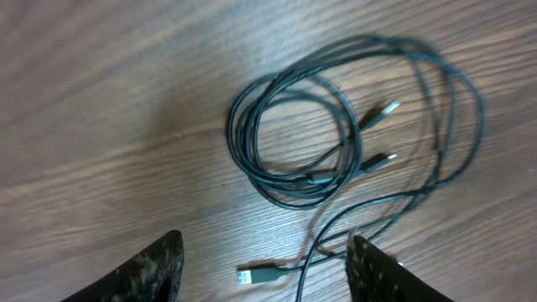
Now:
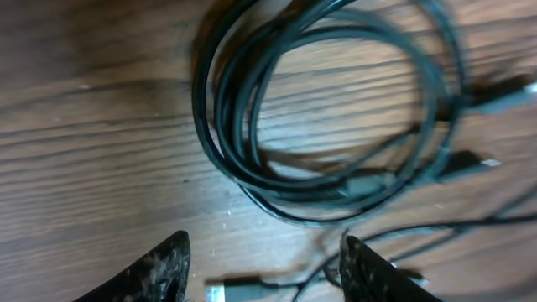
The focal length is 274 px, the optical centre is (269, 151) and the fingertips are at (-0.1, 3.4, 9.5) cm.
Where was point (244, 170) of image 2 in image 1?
[254, 170]
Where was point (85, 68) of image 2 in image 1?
[180, 126]
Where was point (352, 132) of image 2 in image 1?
[309, 148]
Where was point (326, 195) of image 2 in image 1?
[302, 184]
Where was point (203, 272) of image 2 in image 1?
[235, 259]
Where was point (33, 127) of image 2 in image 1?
[154, 157]
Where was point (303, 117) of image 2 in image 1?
[281, 141]
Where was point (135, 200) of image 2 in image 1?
[196, 199]
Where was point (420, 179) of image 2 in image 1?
[355, 171]
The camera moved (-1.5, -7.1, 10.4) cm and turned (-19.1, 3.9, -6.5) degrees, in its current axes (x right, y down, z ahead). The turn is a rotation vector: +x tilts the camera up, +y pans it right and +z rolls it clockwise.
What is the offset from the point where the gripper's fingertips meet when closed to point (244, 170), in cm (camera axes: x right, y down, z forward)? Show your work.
Match in image 1: (254, 170)
Lens distortion: small
Without the rotation = (254, 170) rotated by (19.1, -3.9, 6.5) degrees = (237, 74)
Shift in y = 74 - 170 = -96 px
Pixels from centre = 74 - 151 = -77 px
Depth = (focal length · move down - pixels from centre · move ahead) / shift = (274 · (-7.1) - (-77) · 10.4) / (-96) = (-1945.4 - (-800.8)) / (-96) = -1144.6 / (-96) = 11.9 cm
Right of the camera = (x - centre x) · depth / focal length = (244 - 269) · 11.9 / 274 = -1.1 cm
Down from the camera = (y - centre y) · depth / focal length = (170 - 151) · 11.9 / 274 = 0.8 cm
Offset = (right, down, depth) - fingertips = (-1.1, 0.8, 11.9) - (-0.1, 3.4, 9.5) = (-1.0, -2.6, 2.4) cm
Is that point where the fingertips would close? no
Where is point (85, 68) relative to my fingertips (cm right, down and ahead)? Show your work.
Match in image 1: (180, 126)
Lens distortion: small
Without the rotation = (180, 126) rotated by (19.1, -3.9, 6.5) degrees = (158, 12)
Shift in x = 158 - 85 = 73 px
Pixels from centre = 158 - 269 = -111 px
Depth = (focal length · move right - pixels from centre · move ahead) / shift = (274 · (-1.5) - (-111) · 10.4) / 73 = (-411 - (-1154.4)) / 73 = 743.4 / 73 = 10.2 cm
Right of the camera = (x - centre x) · depth / focal length = (85 - 269) · 10.2 / 274 = -6.8 cm
Down from the camera = (y - centre y) · depth / focal length = (68 - 151) · 10.2 / 274 = -3.1 cm
Offset = (right, down, depth) - fingertips = (-6.8, -3.1, 10.2) - (-0.1, 3.4, 9.5) = (-6.7, -6.5, 0.7) cm
Is that point where the fingertips would close? no
